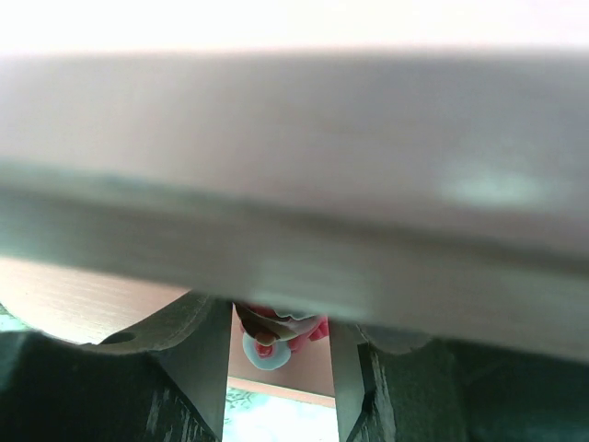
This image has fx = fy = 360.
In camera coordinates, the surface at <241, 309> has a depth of 12.9 cm.
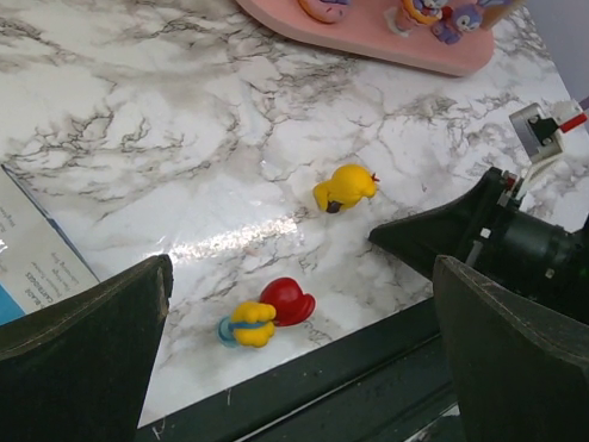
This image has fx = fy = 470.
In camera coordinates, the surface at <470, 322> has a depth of 11.3 cm.
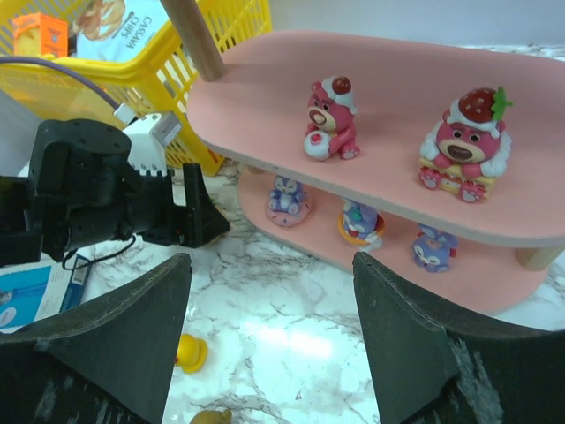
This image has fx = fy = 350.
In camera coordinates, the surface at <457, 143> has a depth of 20.8 cm.
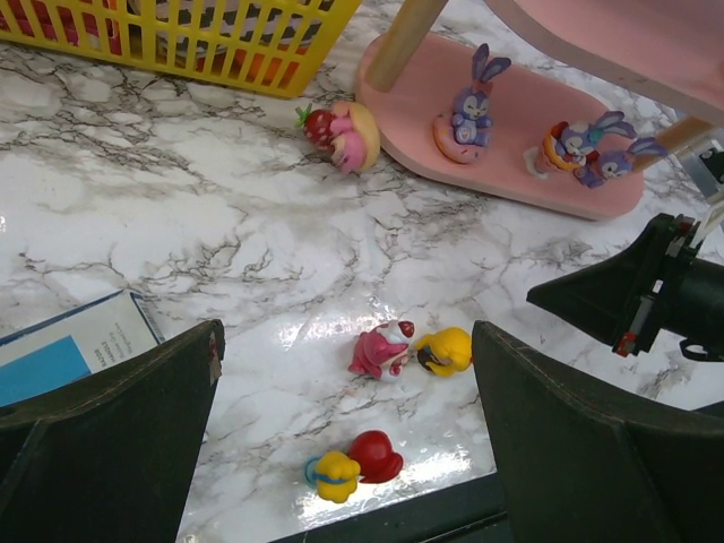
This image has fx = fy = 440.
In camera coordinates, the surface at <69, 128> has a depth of 33.8 cm.
